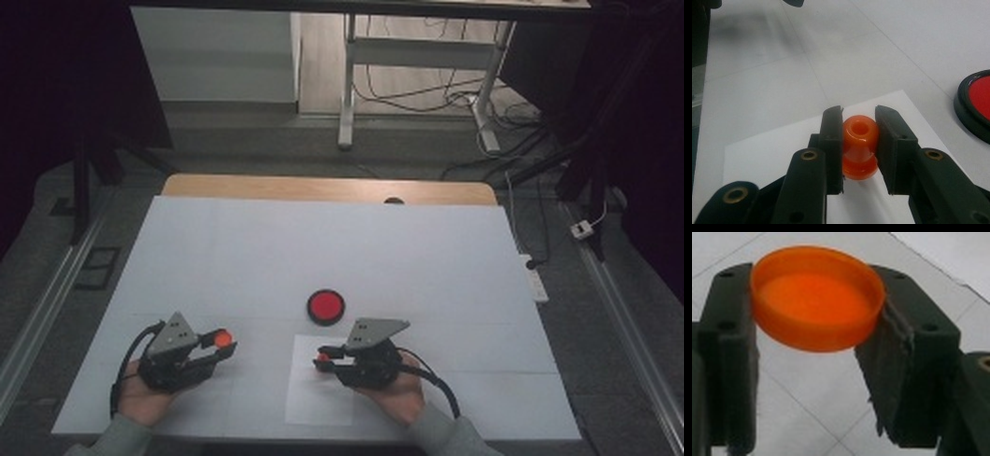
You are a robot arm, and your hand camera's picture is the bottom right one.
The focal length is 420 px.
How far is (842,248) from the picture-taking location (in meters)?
0.199

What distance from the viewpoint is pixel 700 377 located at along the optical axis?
0.070 metres

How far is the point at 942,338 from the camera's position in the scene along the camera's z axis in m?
0.082

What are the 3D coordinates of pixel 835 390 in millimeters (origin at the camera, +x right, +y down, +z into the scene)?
(-3, 17, 159)

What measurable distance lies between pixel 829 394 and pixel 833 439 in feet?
0.057

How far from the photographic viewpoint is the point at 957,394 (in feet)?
0.257

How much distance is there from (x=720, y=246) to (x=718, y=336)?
0.126 meters

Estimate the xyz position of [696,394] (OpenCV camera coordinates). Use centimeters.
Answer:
(-2.3, 0.8, 6.5)

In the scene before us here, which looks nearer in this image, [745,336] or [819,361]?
[745,336]

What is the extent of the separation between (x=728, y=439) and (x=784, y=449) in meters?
0.063

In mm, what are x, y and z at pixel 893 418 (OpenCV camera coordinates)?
(10, 15, 90)

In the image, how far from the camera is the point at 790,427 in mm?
148

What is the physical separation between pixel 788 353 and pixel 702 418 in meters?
0.103

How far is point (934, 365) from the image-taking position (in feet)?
0.275

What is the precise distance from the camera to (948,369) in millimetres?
85

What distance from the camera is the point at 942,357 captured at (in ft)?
0.274

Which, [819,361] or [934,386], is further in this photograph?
[819,361]

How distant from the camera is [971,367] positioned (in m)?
0.078

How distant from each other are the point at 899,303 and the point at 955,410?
0.025 metres
